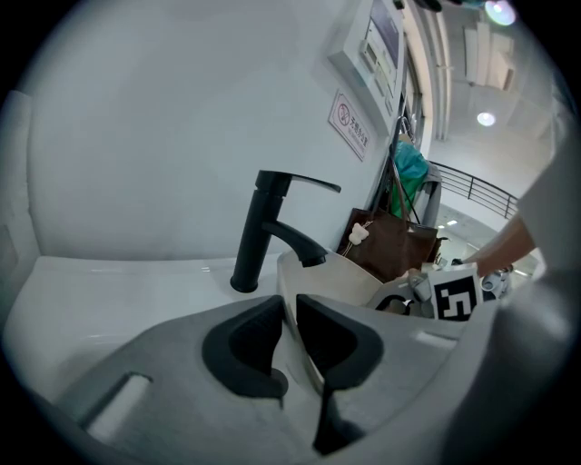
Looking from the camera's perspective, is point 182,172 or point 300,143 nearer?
point 182,172

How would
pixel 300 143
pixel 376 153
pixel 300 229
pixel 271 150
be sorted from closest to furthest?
pixel 271 150, pixel 300 143, pixel 300 229, pixel 376 153

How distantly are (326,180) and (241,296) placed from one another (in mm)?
353

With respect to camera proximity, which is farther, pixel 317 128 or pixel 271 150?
pixel 317 128

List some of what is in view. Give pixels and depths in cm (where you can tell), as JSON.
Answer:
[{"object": "thin wall", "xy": [331, 272]}, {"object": "small sign", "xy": [350, 123], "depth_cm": 34.2}, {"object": "brown bag", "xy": [391, 248], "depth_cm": 41.0}]

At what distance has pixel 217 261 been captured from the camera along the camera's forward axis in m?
0.23

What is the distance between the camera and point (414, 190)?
54.7cm

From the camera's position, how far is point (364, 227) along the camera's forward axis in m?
0.50

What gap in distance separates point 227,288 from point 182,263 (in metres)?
0.09

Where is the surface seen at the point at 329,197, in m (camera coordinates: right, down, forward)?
(0.125, -0.102, 0.415)

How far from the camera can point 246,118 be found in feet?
0.61

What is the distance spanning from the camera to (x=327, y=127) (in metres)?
0.30

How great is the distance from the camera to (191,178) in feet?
0.58

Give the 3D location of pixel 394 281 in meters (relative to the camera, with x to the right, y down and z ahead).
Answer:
(0.171, 0.084, 0.185)

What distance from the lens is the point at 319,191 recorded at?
0.37 m

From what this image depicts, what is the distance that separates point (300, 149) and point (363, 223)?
39.1 centimetres

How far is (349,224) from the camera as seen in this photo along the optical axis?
0.55 metres

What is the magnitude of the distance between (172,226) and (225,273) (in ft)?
0.39
